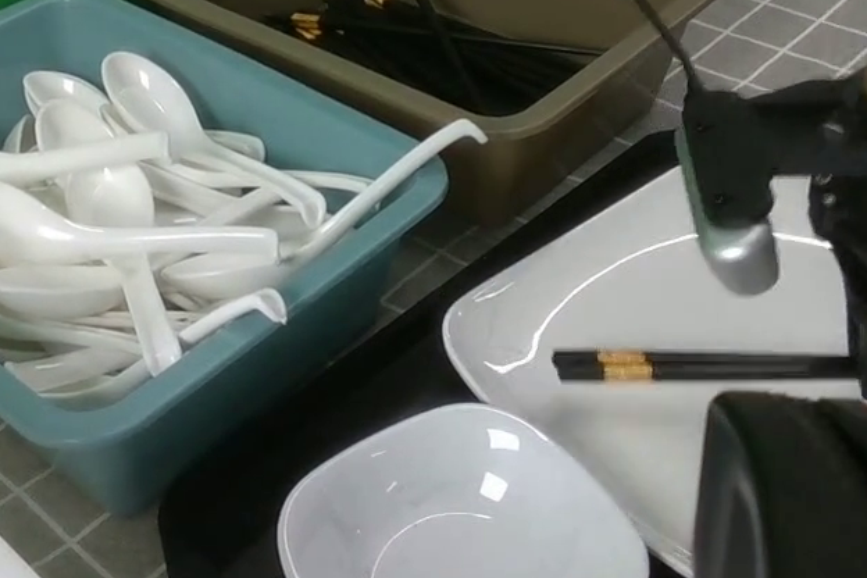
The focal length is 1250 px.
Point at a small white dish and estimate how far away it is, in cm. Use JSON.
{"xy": [461, 531], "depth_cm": 50.6}
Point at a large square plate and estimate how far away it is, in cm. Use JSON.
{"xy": [592, 303], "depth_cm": 60.7}
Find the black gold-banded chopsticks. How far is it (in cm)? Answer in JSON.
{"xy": [716, 363], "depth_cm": 56.9}
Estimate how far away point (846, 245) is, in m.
0.473
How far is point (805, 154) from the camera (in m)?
0.452
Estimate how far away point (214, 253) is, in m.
0.569
